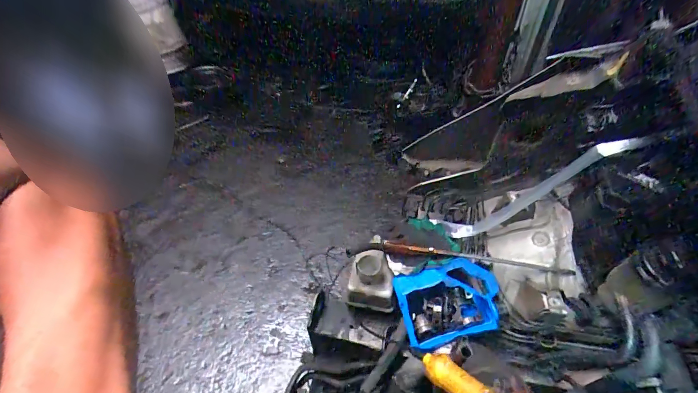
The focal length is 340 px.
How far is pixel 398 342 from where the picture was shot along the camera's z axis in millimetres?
775

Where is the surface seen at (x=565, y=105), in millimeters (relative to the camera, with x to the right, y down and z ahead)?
(418, -175, 643)

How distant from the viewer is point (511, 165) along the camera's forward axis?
2.578 feet

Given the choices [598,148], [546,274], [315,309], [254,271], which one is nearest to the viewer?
[598,148]

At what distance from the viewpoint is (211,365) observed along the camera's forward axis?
4.167 feet

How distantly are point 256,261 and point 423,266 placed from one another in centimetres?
97.6

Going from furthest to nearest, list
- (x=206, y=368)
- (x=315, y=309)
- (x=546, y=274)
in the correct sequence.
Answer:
(x=206, y=368) > (x=315, y=309) > (x=546, y=274)

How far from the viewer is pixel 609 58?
1.929 ft

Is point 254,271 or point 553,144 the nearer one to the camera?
point 553,144

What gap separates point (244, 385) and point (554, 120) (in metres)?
1.289

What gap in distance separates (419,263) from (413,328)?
0.461ft

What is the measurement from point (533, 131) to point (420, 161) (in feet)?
1.085

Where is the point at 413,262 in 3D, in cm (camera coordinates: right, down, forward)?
(14.5, 14.7, 74.9)

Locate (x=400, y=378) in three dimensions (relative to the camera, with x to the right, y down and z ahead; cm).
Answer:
(11.8, 41.5, 76.5)

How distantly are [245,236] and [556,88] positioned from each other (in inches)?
50.64

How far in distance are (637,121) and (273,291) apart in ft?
4.390

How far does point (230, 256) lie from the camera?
4.899 feet

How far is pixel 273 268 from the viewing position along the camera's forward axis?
152.4 cm

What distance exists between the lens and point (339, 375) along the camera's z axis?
0.858 meters

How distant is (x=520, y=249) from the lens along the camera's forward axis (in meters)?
0.776

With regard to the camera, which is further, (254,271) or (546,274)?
(254,271)

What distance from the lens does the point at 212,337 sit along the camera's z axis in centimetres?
135.3
